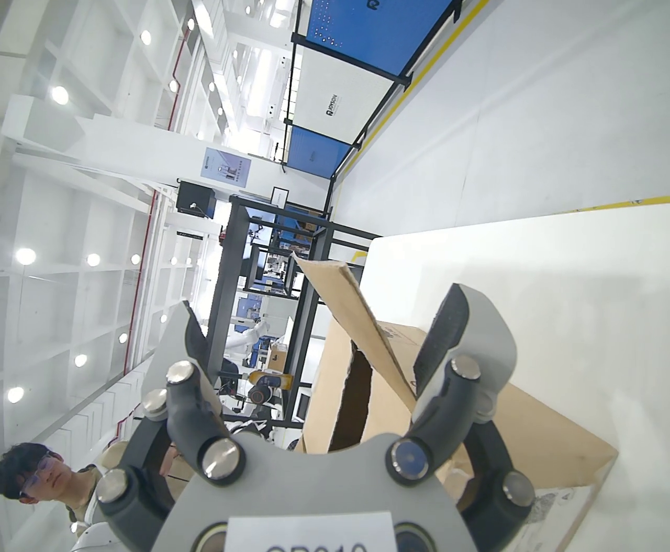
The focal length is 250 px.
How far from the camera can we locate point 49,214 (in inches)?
125.77

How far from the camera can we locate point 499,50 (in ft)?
4.08

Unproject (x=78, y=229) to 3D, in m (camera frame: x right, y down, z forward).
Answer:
(-3.741, -0.744, 3.625)

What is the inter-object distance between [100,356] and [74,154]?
345.0 cm

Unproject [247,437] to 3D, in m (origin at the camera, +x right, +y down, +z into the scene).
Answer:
(-0.020, 0.040, 0.063)

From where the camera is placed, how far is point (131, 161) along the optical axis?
3.32 metres

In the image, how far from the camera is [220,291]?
84.0 centimetres

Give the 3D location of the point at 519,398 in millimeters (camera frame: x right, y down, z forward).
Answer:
(187, 117, 236)

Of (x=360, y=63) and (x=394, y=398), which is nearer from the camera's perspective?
(x=394, y=398)

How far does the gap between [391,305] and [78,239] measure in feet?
16.43

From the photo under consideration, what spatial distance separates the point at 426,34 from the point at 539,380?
8.797ft

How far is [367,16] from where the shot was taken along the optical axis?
1.80 meters

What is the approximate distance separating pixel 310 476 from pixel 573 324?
0.27 metres

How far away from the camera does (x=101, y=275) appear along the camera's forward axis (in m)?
4.24

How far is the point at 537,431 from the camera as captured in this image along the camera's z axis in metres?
0.18

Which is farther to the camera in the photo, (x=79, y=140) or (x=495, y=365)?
(x=79, y=140)

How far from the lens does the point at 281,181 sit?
11.812 feet

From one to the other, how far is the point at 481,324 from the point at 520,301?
257mm

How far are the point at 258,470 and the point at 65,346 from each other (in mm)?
5355

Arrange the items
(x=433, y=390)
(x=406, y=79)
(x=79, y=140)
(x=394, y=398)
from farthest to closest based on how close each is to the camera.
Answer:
(x=79, y=140), (x=406, y=79), (x=394, y=398), (x=433, y=390)

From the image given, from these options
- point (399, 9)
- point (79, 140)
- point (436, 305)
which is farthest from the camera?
point (79, 140)

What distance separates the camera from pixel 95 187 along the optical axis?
12.168ft

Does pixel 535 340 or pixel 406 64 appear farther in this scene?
pixel 406 64
